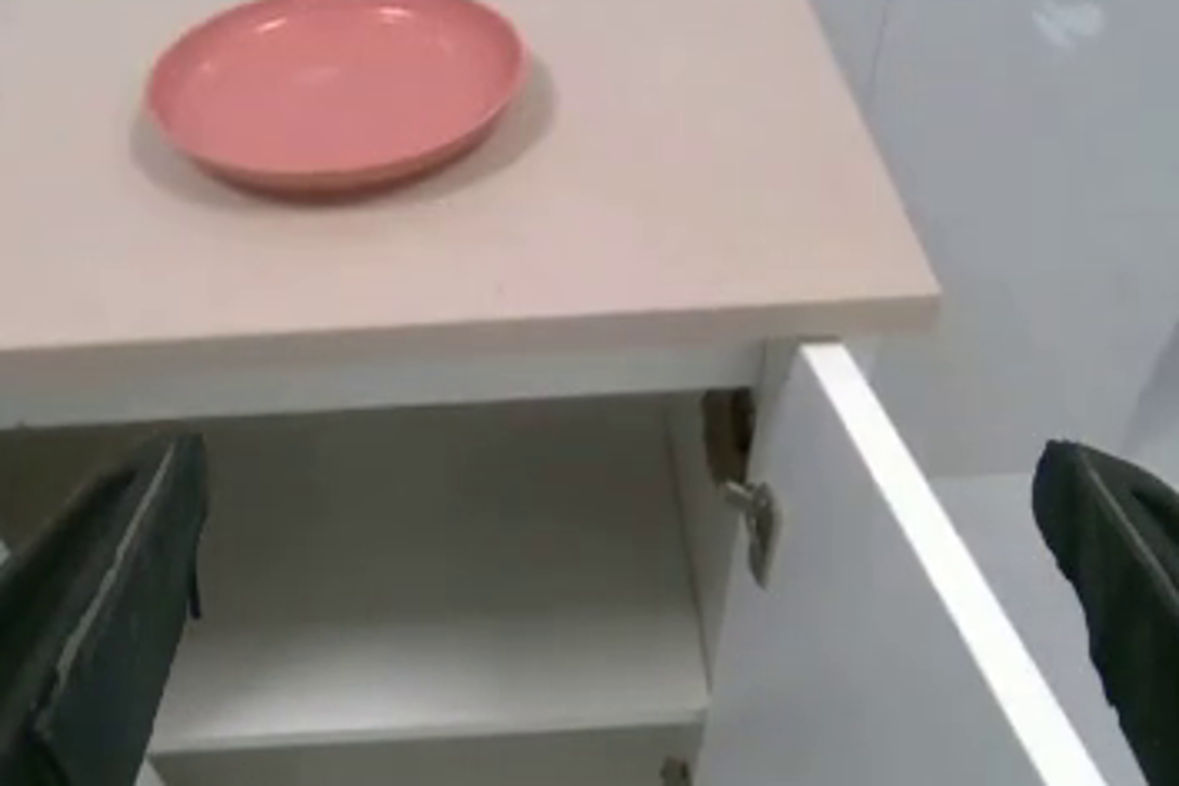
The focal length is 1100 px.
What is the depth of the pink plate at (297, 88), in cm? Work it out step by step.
Actual size ≈ 17.0 cm
Opposite edges: (148, 88), (517, 88)
Apparent size = 517 - 148 = 369 px
Depth = focal length × actual size / apparent size = 1100 × 17.0 / 369 = 50.7 cm
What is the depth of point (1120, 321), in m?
1.26
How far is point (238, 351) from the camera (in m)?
0.42
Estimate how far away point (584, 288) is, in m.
0.44
